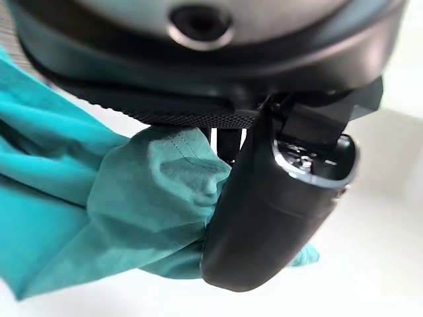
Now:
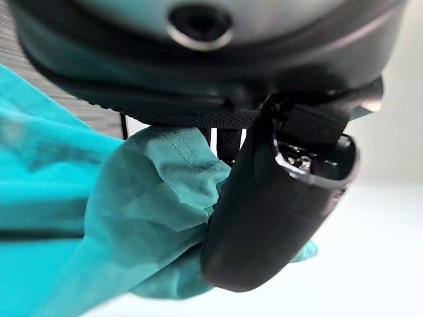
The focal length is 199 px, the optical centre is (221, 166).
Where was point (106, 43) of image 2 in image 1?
on the gripper
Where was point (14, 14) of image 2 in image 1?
on the gripper
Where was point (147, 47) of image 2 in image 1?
on the gripper
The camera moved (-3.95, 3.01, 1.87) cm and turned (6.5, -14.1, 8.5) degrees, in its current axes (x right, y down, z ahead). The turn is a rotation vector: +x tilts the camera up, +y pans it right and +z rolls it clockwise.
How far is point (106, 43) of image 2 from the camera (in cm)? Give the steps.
In image 1: it moves with the camera, so can't triangulate
Depth by eye ≈ 4.2 cm
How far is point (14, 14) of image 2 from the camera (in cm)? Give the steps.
In image 1: it moves with the camera, so can't triangulate
Depth by eye ≈ 4.1 cm
